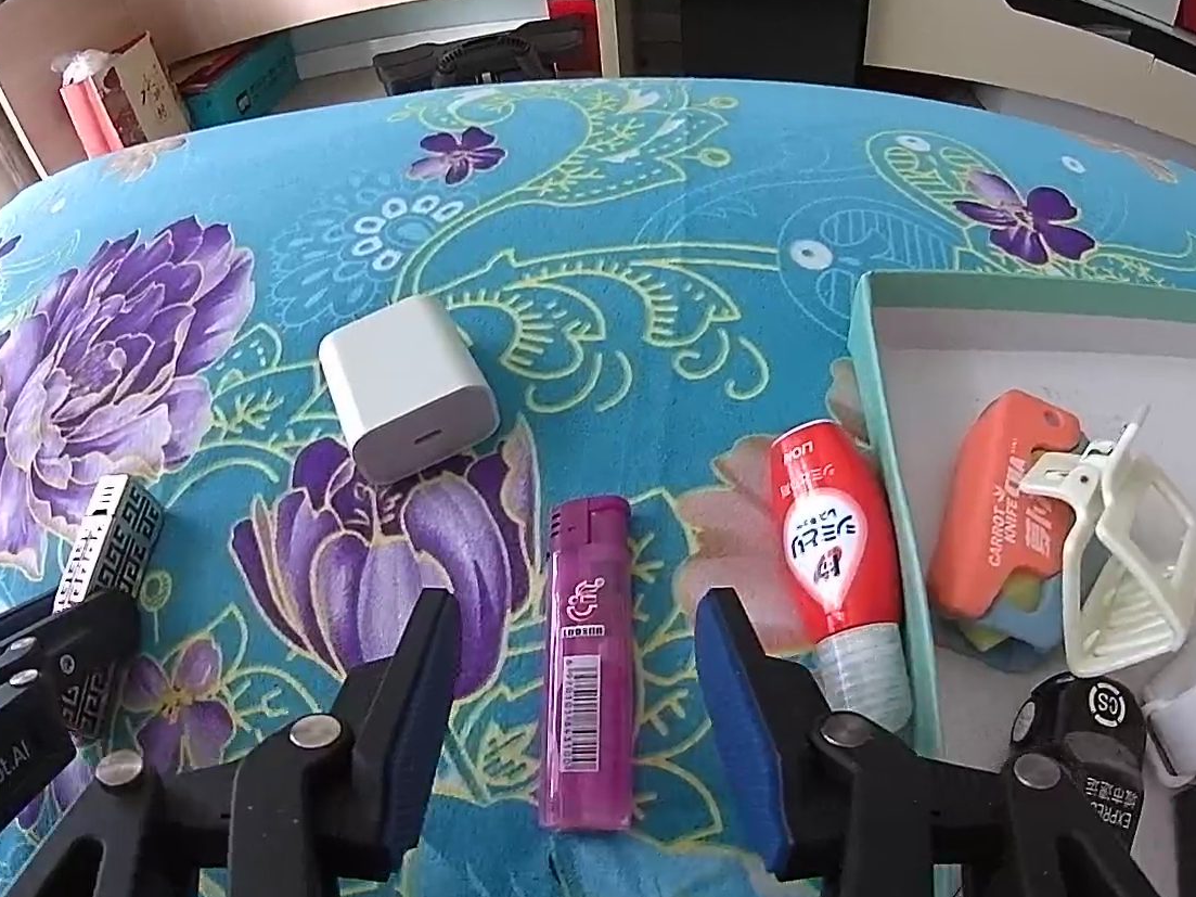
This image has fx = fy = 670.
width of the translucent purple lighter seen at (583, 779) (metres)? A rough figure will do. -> It's about 0.02 m across.
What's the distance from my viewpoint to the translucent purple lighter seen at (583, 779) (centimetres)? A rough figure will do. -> Roughly 12 cm.
